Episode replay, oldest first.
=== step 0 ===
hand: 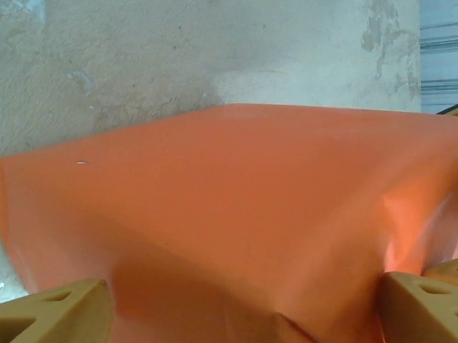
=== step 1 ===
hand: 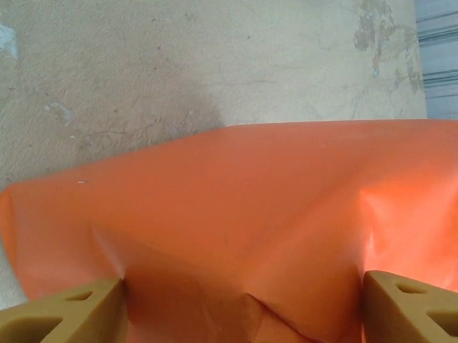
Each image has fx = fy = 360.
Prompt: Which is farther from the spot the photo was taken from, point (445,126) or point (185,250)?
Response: That would be point (445,126).

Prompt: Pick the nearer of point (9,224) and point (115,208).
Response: Point (115,208) is nearer the lens.

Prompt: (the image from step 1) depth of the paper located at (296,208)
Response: The camera is 8.5 cm from the paper located at (296,208).

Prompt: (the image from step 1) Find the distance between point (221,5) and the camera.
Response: About 25.3 cm from the camera.

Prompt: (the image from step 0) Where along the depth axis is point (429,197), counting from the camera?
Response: It's roughly 10.5 cm from the lens.

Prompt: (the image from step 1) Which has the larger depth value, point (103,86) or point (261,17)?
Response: Point (261,17) is further away.

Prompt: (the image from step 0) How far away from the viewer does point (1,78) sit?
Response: 15.5 cm, roughly.

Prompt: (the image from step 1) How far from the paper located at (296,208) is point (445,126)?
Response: ~9.4 cm

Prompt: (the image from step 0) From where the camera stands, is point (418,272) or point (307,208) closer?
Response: The nearer one is point (307,208).

